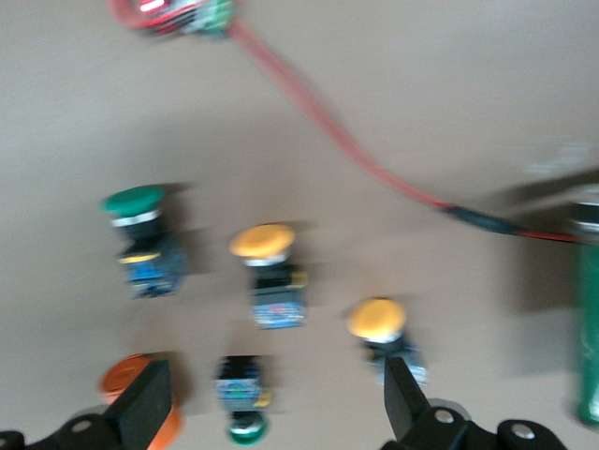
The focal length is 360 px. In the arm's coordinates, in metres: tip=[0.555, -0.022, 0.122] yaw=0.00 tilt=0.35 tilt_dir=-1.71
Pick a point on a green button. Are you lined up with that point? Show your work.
Green button: pixel (138, 201)
Spot straight below the gripper: (297, 238)
Offset right in the image ≈ -0.107 m
Offset up in the image ≈ 0.040 m
Image right, in the arm's axes = (cos(yaw), sin(yaw)) = (cos(0.00), sin(0.00)) = (1.000, 0.000)
Image up, in the arm's axes = (-sin(yaw), cos(yaw)) = (0.000, 1.000)
Move = offset right × image right + offset up × image up = -0.107 × (1.000, 0.000) + 0.040 × (0.000, 1.000) = (-0.107, 0.040) m
New position = tip + move = (0.555, -0.022) + (-0.107, 0.040) = (0.448, 0.018) m
Distance to move = √((-0.107)² + 0.040²) = 0.114 m
Lined up (within 0.02 m)? 0.114 ≥ 0.02, so no
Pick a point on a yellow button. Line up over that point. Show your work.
Yellow button: pixel (263, 241)
Spot straight below the gripper: (297, 238)
Offset right in the image ≈ -0.022 m
Offset up in the image ≈ 0.010 m
Image right, in the arm's axes = (cos(yaw), sin(yaw)) = (cos(0.00), sin(0.00)) = (1.000, 0.000)
Image up, in the arm's axes = (-sin(yaw), cos(yaw)) = (0.000, 1.000)
Move = offset right × image right + offset up × image up = -0.022 × (1.000, 0.000) + 0.010 × (0.000, 1.000) = (-0.022, 0.010) m
New position = tip + move = (0.555, -0.022) + (-0.022, 0.010) = (0.533, -0.012) m
Distance to move = √((-0.022)² + 0.010²) = 0.024 m
Lined up before the move (within 0.02 m)? 0.024 ≥ 0.02, so no
